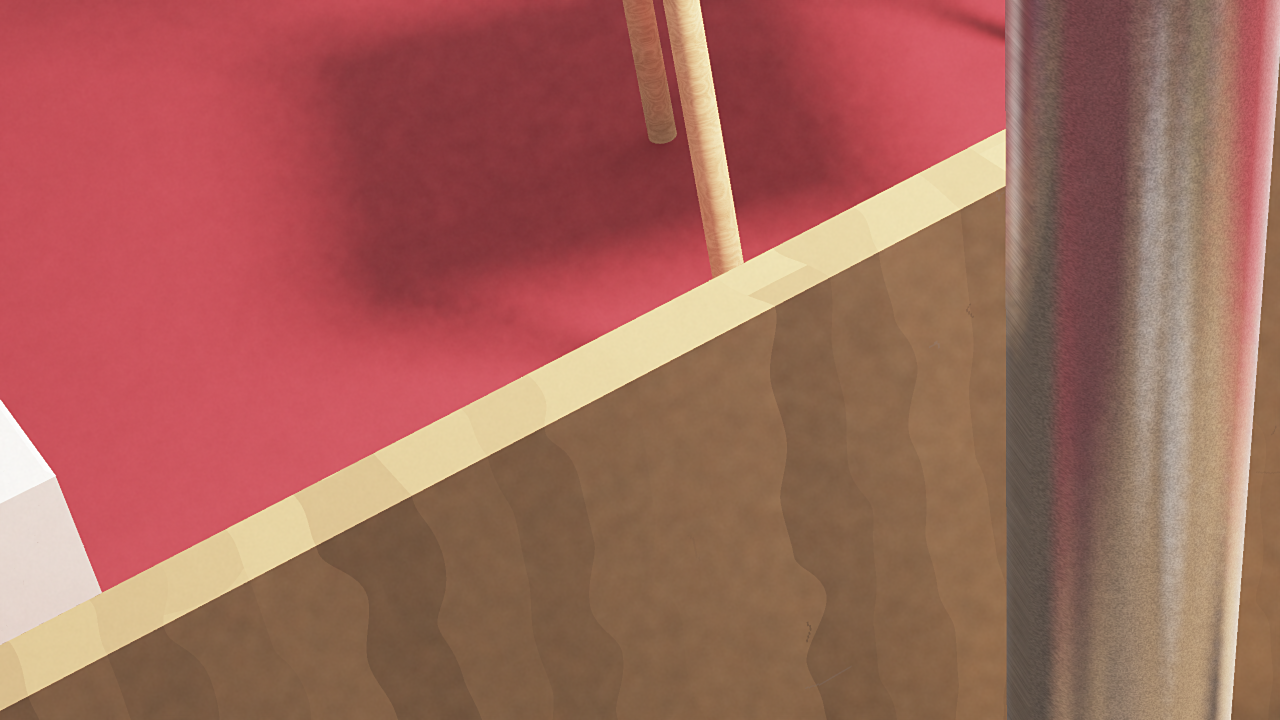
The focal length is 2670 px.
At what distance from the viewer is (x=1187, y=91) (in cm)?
45.8

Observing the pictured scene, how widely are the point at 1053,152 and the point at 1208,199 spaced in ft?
0.09

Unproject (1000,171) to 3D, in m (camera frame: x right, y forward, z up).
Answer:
(0.093, 0.688, 0.049)

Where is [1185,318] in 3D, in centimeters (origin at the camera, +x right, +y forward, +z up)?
(10.0, 48.9, 0.8)

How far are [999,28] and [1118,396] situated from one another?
2.21 meters

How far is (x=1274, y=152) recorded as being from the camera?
0.73 metres

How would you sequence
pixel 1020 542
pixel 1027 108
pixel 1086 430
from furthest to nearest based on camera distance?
pixel 1020 542, pixel 1086 430, pixel 1027 108

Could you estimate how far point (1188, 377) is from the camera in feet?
1.64

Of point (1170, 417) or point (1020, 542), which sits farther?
point (1020, 542)

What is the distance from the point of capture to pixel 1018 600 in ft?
1.82

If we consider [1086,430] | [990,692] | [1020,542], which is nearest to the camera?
[1086,430]

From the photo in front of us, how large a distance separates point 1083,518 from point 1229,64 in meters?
0.11

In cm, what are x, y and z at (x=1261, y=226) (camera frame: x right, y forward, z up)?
(11.4, 49.2, 2.5)

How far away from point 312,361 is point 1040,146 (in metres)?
1.98

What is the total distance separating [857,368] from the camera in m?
0.69

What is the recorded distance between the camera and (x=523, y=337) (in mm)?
2401

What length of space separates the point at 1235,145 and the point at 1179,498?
0.08 meters

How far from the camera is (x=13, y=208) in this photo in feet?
8.85

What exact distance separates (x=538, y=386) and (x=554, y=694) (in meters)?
0.09

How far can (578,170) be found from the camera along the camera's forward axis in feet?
8.50

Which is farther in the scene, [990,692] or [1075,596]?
[990,692]

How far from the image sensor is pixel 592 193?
2557mm
